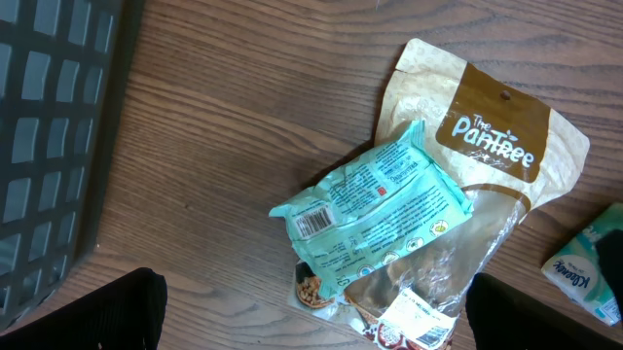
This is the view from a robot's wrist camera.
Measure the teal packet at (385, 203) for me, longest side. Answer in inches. 4.5 in.
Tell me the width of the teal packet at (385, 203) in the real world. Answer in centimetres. 7.4 cm.
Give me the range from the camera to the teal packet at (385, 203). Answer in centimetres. 21.4 cm.
